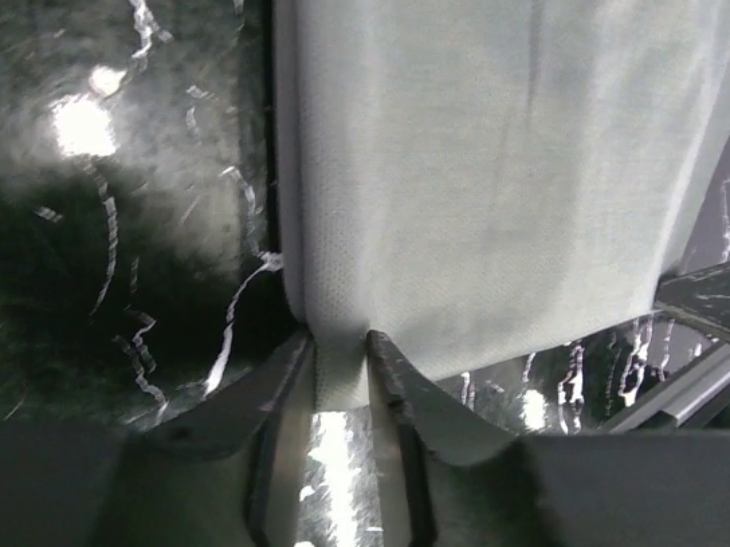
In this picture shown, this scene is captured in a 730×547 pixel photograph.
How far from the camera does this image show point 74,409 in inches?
4.59

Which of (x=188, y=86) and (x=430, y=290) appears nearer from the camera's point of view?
(x=188, y=86)

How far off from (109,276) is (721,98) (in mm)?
281

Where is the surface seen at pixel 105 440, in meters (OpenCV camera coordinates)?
(-0.016, 0.011, 0.032)

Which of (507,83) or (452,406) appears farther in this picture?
(507,83)

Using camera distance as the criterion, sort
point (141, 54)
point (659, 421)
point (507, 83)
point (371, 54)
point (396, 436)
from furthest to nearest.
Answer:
1. point (659, 421)
2. point (507, 83)
3. point (371, 54)
4. point (141, 54)
5. point (396, 436)

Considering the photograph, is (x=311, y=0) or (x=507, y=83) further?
(x=507, y=83)

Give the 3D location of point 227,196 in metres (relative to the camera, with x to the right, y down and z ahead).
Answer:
(-0.033, -0.019, 0.126)

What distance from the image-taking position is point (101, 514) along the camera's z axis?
2.9 cm

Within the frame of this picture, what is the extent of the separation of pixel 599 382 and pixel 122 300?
0.24m

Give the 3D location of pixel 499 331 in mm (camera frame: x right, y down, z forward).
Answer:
(51, 22, 200)

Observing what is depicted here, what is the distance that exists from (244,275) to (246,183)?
24 millimetres

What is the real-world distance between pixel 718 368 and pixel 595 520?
45.6 cm

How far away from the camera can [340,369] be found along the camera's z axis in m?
0.15

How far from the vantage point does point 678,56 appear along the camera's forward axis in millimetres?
216

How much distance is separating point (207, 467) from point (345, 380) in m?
0.12

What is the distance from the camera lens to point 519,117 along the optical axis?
6.88 inches

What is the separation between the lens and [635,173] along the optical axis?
22.3 centimetres

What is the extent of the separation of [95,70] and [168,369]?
0.229 feet

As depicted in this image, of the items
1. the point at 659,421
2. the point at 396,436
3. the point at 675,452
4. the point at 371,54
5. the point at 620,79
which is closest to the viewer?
the point at 675,452

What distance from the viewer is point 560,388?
25.4 centimetres

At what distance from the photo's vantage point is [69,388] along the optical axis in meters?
0.12

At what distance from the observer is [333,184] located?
0.446ft
